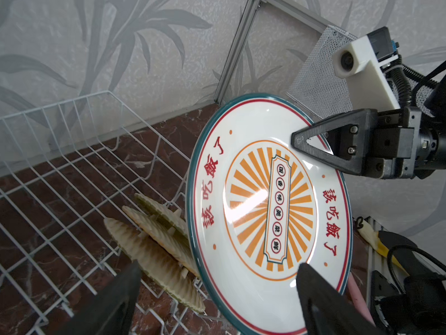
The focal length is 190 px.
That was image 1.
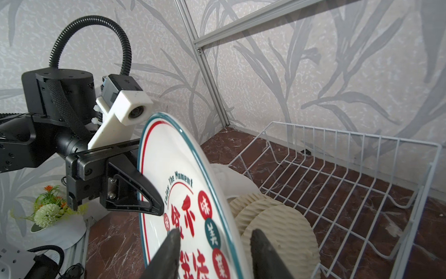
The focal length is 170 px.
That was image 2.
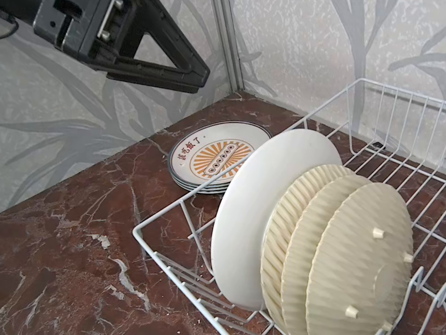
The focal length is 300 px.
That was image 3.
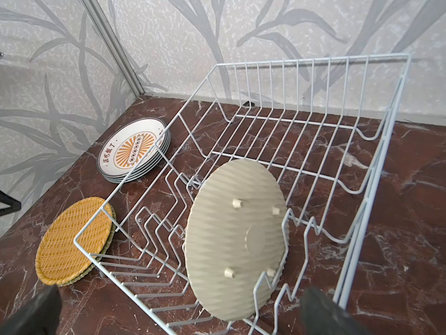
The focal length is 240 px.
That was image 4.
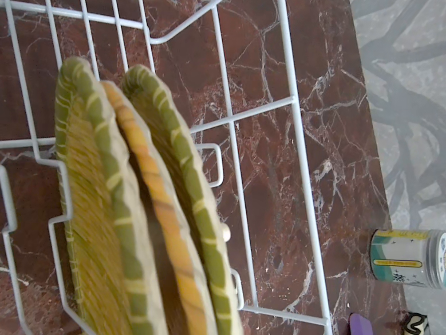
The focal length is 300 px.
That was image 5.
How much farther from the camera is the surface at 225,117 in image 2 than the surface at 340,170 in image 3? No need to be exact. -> 25 inches
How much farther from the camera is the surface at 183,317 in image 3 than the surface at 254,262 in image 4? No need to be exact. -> 4 inches
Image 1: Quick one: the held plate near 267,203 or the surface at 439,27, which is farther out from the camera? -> The surface at 439,27
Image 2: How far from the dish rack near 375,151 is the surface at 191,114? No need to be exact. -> Around 27 inches
